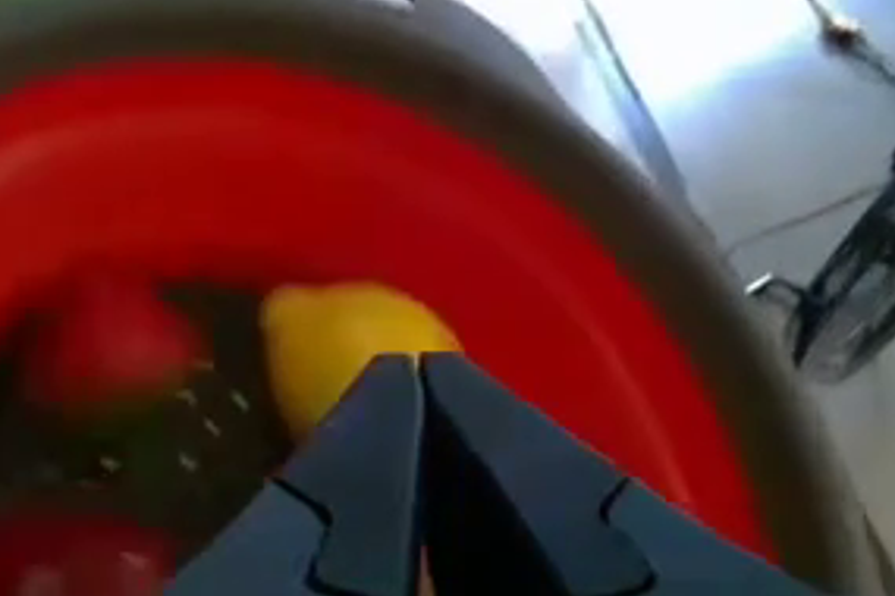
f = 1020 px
> What's the actual width across the red strawberry @ (x=114, y=349) in millimeters? Return JSON.
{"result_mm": 31}
